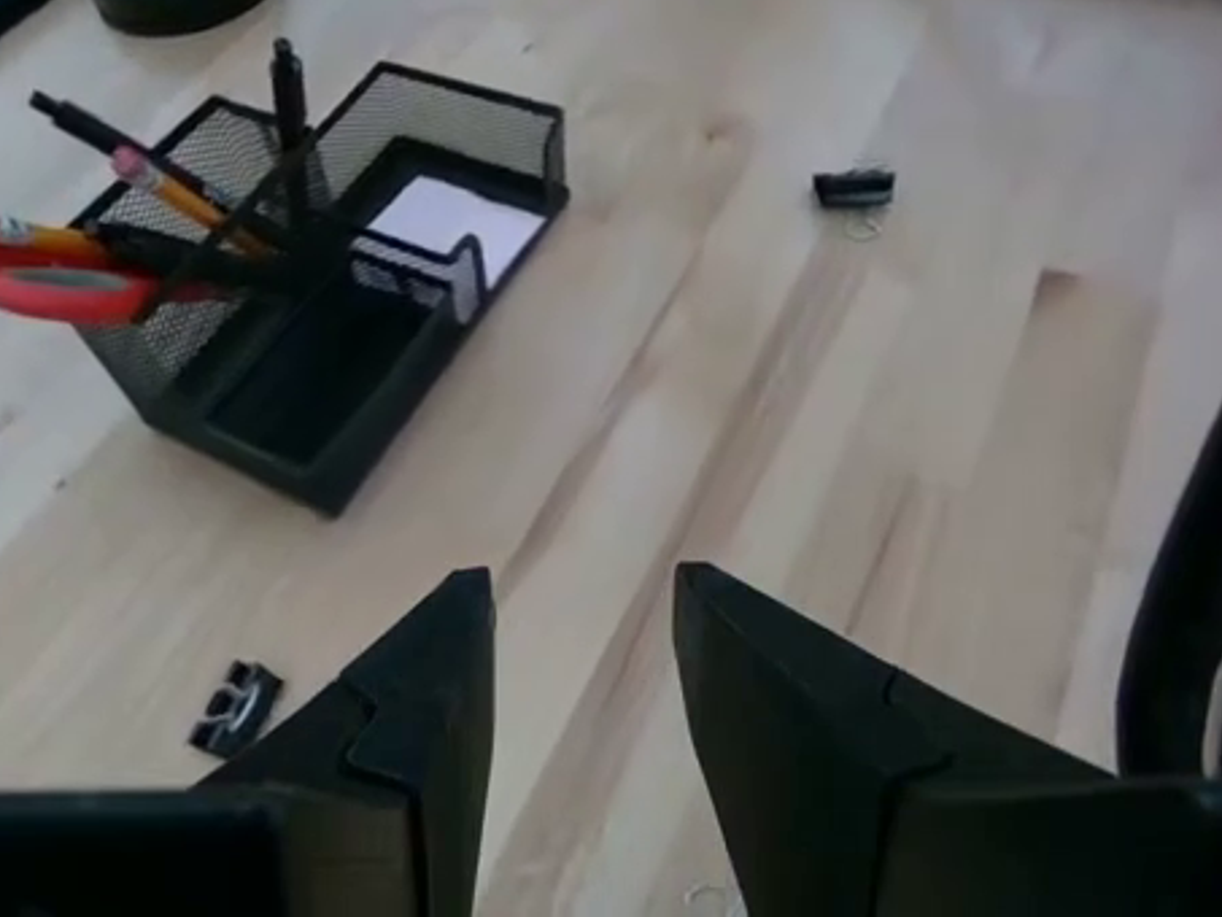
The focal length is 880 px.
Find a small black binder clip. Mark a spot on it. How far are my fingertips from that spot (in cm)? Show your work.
Where the fingertips would meet: at (576, 593), depth ≈ 11.0 cm
Small black binder clip: at (238, 705), depth ≈ 30.0 cm
Ahead = object depth − fingertip depth = 30.0 − 11.0 = 19.0 cm
Right of the fingertips ≈ -9.8 cm
Down from the fingertips ≈ 7.2 cm
Straight-line distance = √(ahead² + right² + down²) = √(19.0² + (-9.8)² + 7.2²) = 22.6 cm
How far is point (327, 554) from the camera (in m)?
0.342
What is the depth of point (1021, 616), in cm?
30.1
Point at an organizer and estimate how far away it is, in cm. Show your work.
Pixel: (281, 381)
Edge pixels: (172, 132), (460, 345)
Apparent size = √((460 − 172)² + (345 − 132)²) = 358 px
Real size ≈ 14.3 cm
Distance = focal length × real size ÷ apparent size = 880 × 14.3 ÷ 358 = 35.2 cm
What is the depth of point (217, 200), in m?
0.345
